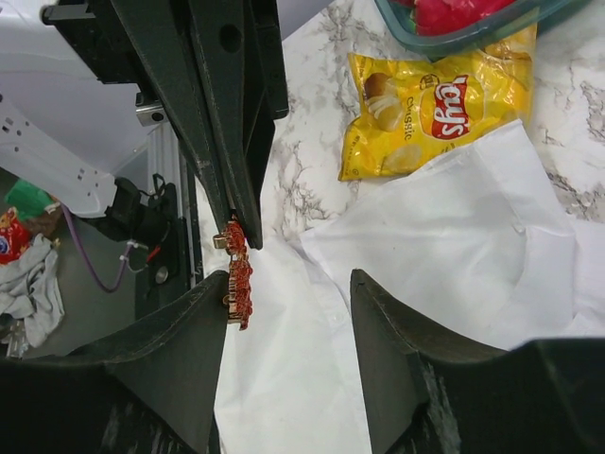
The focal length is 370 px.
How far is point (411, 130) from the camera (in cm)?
44.5
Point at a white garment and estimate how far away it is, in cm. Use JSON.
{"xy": [30, 295], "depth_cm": 82.4}
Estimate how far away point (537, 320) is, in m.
0.302
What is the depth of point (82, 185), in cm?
49.9
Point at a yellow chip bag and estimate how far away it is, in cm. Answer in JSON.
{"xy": [425, 109], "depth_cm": 43.3}
